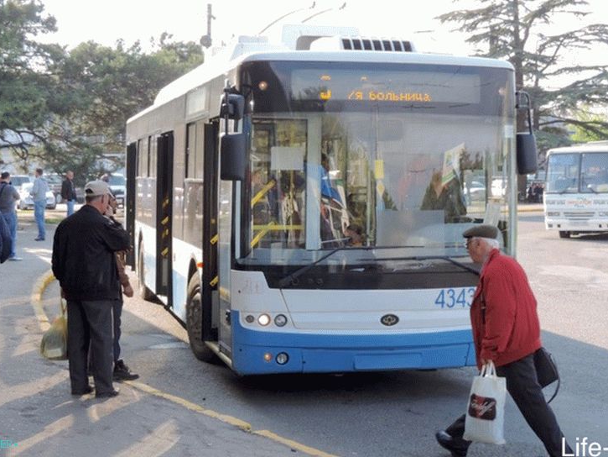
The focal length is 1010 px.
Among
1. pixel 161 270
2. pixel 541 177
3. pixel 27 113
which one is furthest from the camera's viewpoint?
pixel 541 177

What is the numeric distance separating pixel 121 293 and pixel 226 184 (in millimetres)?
1326

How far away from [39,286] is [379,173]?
9.60 metres

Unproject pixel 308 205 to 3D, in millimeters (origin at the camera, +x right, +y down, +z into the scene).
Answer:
(35, -190, 8367)

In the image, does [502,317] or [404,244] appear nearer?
[502,317]

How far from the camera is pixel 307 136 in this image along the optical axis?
27.7 feet

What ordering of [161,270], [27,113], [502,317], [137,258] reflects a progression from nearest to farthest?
[502,317]
[161,270]
[137,258]
[27,113]

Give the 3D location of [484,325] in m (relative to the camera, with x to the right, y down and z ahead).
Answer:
(1.14, 0.61, 6.44)

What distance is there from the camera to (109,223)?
8365 millimetres

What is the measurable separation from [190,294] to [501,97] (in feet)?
12.4

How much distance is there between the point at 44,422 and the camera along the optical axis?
7645mm

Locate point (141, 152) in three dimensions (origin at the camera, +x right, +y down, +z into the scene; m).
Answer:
(-2.46, -1.15, 15.35)

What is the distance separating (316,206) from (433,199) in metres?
1.02

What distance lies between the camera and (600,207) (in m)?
29.1

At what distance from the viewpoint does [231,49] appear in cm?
1018

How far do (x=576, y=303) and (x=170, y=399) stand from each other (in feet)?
29.8

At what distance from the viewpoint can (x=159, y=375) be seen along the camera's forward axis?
10029 mm

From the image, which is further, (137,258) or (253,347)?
(137,258)

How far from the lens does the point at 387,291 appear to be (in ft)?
27.6

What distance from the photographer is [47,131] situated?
3655cm

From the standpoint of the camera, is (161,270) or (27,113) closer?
(161,270)

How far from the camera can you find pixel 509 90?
8925 mm

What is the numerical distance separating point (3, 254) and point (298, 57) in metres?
3.27
